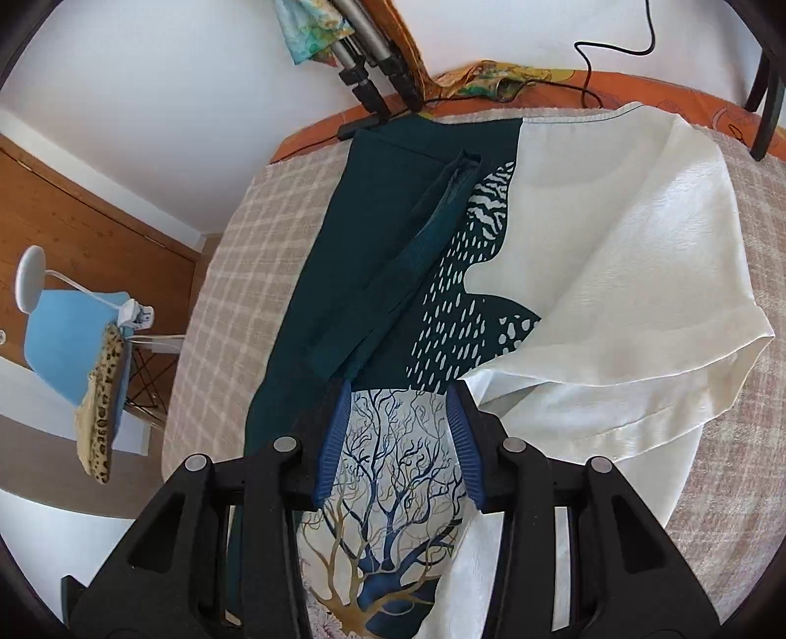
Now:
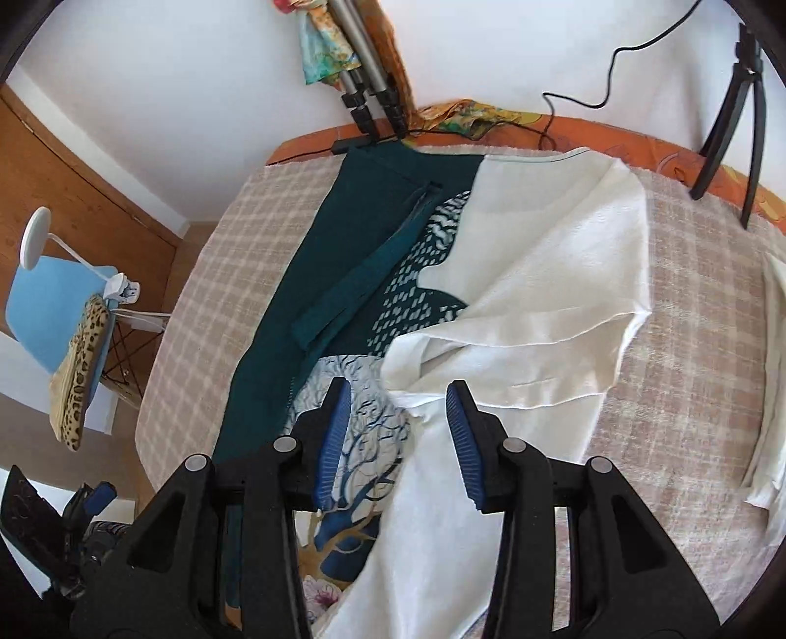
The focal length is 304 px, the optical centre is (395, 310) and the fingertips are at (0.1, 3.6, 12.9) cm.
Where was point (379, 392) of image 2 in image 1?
[426, 438]
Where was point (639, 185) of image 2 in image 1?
[712, 143]
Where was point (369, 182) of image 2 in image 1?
[386, 164]
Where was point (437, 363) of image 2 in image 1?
[508, 405]
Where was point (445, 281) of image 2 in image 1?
[501, 282]
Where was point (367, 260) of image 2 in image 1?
[395, 261]
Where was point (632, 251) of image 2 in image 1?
[725, 226]
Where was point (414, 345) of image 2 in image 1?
[477, 383]
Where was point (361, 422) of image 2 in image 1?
[406, 475]
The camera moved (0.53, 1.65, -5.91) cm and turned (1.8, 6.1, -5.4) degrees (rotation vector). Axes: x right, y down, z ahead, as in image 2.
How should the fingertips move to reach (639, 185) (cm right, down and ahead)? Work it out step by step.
In image 1: (712, 143)
Lens distortion: too large to triangulate
Depth ≈ 18.4 cm
Right of the camera ≈ 21.4 cm
Down from the camera ≈ -11.0 cm
Offset = (right, down, depth) − fingertips = (21.4, -11.0, 18.4) − (0.1, 3.6, 12.9) = (21.3, -14.6, 5.5) cm
If I closed now, would that point be between the fingertips? no
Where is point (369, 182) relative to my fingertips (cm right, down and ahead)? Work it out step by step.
In image 1: (386, 164)
Lens distortion: small
Without the rotation = (386, 164) rotated by (-1.8, -6.1, 5.4) degrees = (367, 173)
Shift in y = 173 − 182 = -9 px, too small to triangulate
Depth ≈ 30.4 cm
Right of the camera ≈ -2.7 cm
Down from the camera ≈ -13.7 cm
Offset = (right, down, depth) − fingertips = (-2.7, -13.7, 30.4) − (0.1, 3.6, 12.9) = (-2.8, -17.3, 17.5) cm
If I closed now, would that point be between the fingertips? no
